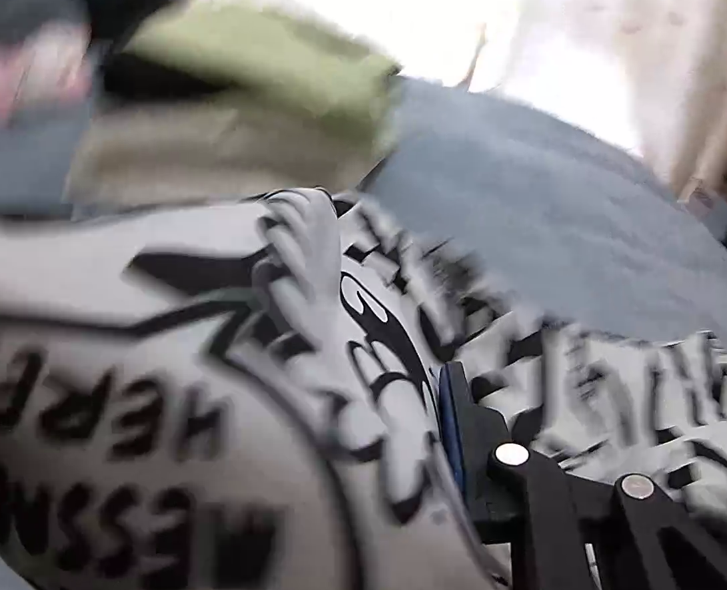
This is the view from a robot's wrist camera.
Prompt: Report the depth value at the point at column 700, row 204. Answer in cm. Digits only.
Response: 99.5

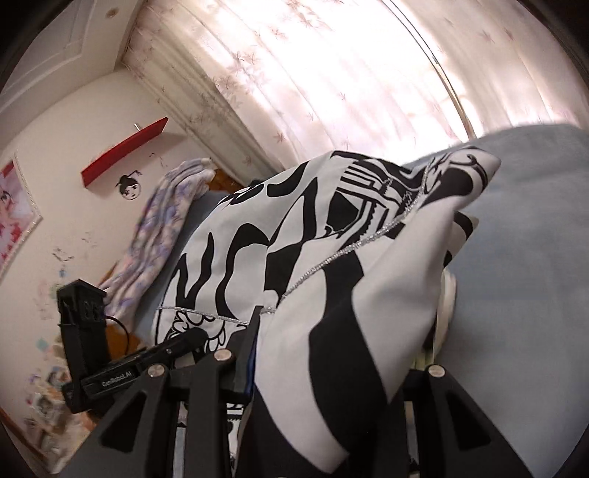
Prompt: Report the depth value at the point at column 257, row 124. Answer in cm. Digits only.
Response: 103.7

